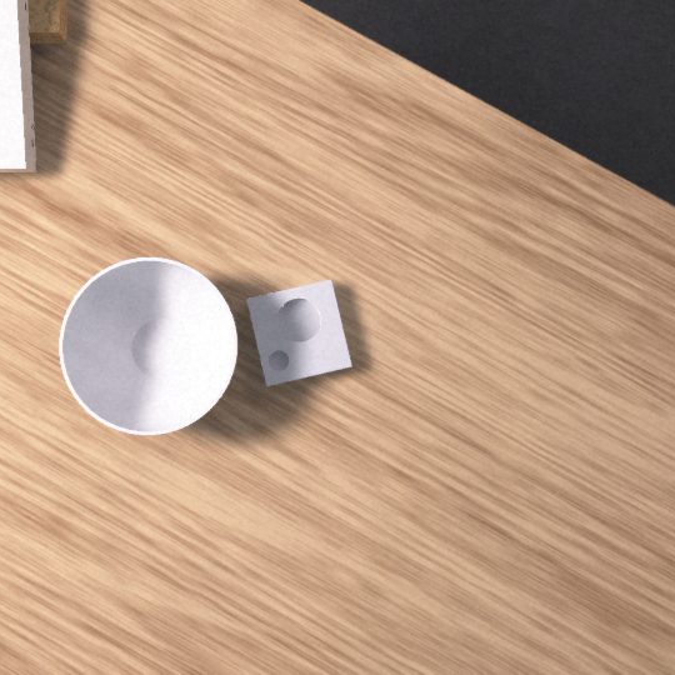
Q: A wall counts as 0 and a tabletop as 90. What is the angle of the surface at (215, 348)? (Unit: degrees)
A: 47
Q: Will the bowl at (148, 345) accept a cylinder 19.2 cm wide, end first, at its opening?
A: no
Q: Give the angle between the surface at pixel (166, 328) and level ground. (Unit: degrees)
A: 0
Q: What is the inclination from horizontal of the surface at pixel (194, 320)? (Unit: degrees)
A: 35
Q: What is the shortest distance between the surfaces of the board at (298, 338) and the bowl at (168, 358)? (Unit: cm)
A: 2.5
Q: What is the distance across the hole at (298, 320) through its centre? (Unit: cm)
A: 3.8
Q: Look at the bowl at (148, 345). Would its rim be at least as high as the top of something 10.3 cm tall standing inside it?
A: no
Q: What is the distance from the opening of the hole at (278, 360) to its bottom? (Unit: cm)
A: 0.6
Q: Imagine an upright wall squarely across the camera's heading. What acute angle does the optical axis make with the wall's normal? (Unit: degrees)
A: 84
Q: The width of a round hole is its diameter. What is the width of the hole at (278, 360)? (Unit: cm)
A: 1.8
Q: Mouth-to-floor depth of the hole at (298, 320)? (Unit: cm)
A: 0.9
